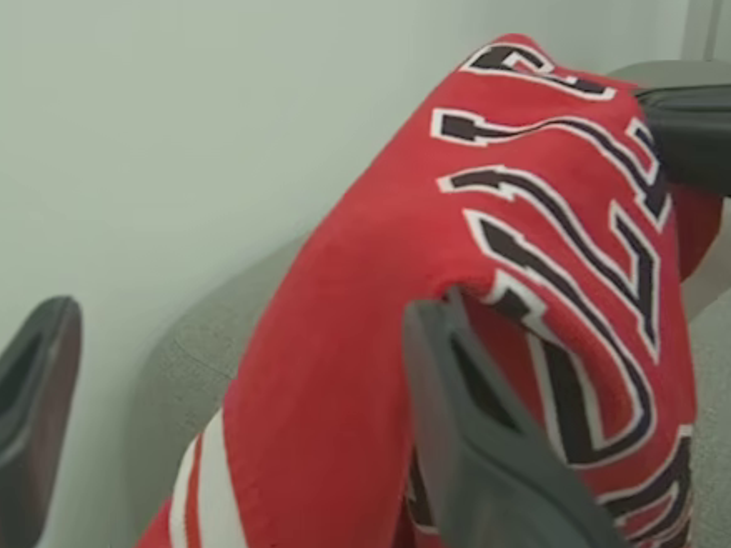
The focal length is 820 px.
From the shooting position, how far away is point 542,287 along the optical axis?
0.14m

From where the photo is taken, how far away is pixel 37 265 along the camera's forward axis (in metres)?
0.56

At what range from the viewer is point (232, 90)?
2.241 feet

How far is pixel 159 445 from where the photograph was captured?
58.7 centimetres

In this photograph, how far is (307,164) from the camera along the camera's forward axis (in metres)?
0.81

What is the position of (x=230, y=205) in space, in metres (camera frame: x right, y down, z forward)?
(-0.123, -0.061, 0.729)

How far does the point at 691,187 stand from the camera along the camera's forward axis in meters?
0.21

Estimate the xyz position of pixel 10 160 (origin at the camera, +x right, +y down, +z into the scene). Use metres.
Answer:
(-0.235, -0.074, 0.510)

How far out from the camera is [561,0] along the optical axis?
1.23 metres

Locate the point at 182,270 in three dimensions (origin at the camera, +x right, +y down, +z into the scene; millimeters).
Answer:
(-160, -1, 695)

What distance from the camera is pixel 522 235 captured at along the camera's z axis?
0.485 ft

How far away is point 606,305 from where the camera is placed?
152mm
